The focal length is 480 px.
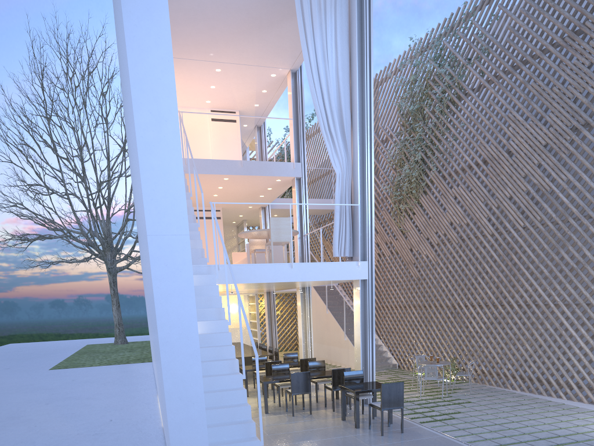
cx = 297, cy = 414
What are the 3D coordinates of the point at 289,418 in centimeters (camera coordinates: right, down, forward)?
(-7, 4, 441)

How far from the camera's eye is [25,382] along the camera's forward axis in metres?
7.62

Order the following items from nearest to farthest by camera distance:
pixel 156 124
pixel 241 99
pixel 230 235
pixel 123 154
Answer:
pixel 156 124 < pixel 241 99 < pixel 230 235 < pixel 123 154

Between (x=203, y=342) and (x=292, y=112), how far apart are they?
3890mm

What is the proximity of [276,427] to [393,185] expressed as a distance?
4462 millimetres

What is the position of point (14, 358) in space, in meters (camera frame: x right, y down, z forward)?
(-6.98, -1.39, 11.79)

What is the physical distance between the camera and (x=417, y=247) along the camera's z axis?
21.0 ft

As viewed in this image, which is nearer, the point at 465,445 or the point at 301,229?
the point at 465,445

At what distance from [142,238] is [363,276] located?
2.05m

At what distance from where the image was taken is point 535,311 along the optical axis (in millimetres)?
4952

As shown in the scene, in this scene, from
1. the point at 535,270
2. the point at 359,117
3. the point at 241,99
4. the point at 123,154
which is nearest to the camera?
the point at 359,117

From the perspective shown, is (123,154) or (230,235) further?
(123,154)

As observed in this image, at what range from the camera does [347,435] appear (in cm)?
380

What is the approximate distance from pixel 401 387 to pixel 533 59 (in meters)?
3.58

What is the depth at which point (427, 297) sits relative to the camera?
637 cm

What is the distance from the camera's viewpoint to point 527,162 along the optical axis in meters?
4.76

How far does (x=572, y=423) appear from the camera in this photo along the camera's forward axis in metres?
3.84

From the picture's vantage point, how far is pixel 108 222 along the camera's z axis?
46.2 feet

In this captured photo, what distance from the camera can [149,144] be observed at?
2114 millimetres

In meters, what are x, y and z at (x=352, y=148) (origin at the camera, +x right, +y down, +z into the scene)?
(0.51, -2.42, 4.35)

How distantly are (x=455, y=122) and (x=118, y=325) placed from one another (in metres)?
11.8

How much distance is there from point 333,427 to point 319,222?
6.24m

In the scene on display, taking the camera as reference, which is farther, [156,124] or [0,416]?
[0,416]
